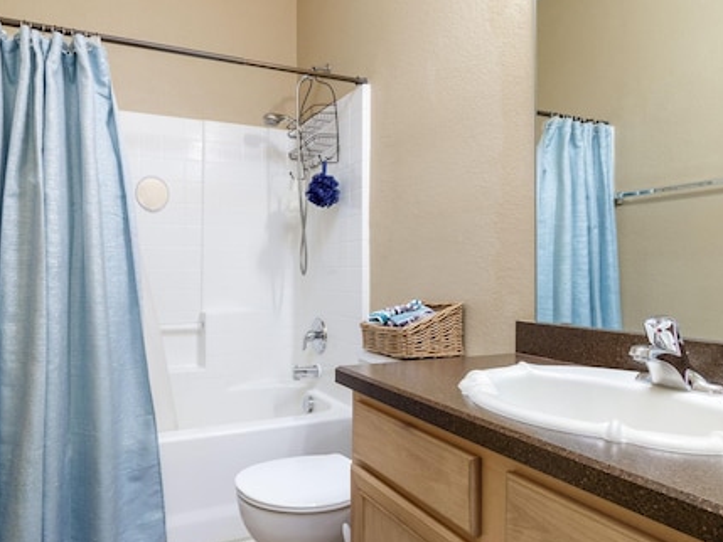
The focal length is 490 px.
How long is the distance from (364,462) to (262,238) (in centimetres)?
184

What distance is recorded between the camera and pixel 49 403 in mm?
1492

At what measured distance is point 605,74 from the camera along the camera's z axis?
1276 millimetres

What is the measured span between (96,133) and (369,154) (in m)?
1.08

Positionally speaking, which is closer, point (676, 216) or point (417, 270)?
point (676, 216)

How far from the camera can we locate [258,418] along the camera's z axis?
2594mm

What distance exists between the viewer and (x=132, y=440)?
1684mm

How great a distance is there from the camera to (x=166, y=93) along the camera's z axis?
2.49m

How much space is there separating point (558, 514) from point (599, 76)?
1057mm

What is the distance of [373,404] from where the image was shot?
3.51ft

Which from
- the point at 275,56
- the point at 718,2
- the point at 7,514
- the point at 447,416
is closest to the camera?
the point at 447,416

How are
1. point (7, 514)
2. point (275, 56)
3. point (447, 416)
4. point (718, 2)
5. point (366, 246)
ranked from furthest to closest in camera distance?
point (275, 56) → point (366, 246) → point (7, 514) → point (718, 2) → point (447, 416)

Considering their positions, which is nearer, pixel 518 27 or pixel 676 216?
pixel 676 216

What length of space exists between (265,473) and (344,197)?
123 centimetres

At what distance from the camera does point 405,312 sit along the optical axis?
1.54m

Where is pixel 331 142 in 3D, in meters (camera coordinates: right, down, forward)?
(-0.16, -0.63, 2.40)

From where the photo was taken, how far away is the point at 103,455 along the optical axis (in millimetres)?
1579

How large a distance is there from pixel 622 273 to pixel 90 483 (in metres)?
1.73

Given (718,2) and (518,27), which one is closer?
(718,2)

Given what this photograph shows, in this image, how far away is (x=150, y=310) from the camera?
1989 millimetres

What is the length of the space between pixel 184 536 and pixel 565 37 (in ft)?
6.72

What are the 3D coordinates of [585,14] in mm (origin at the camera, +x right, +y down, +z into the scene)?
(550, -644, 1304)

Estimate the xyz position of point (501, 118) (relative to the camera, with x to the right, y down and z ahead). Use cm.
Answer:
(39, -44, 147)
